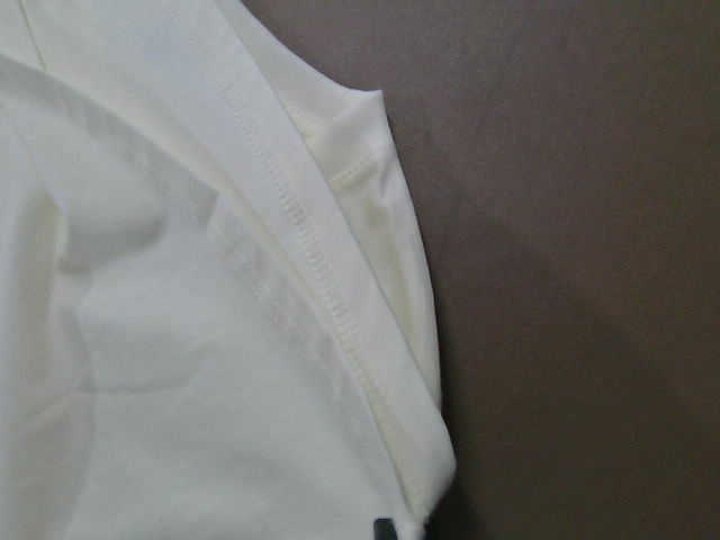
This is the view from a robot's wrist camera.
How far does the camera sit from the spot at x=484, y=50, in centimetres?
Maybe 20 centimetres.
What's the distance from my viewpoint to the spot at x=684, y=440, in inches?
The camera is 7 inches from the spot at x=684, y=440.
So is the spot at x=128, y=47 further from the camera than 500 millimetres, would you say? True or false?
False
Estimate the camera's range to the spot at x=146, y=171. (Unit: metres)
I'd say 0.22 metres.
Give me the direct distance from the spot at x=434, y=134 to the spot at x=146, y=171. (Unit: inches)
Close to 5 inches.
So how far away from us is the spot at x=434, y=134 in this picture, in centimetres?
It's about 20 centimetres away.
